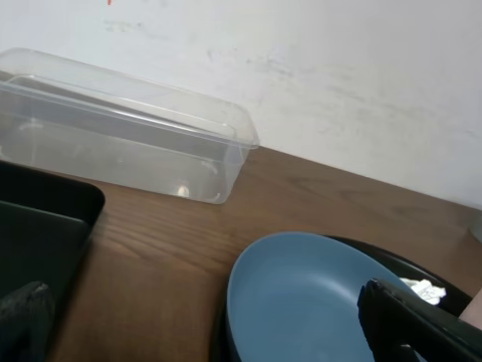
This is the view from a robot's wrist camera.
From the tips of the fingers, how far is it to the blue plate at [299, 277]? Answer in mm. -> 259
What distance separates the round black tray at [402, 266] from the camera? Answer in mm. -> 398
how much to nudge the hand left or right for the round black tray
Answer in mm. -> 239 to the right
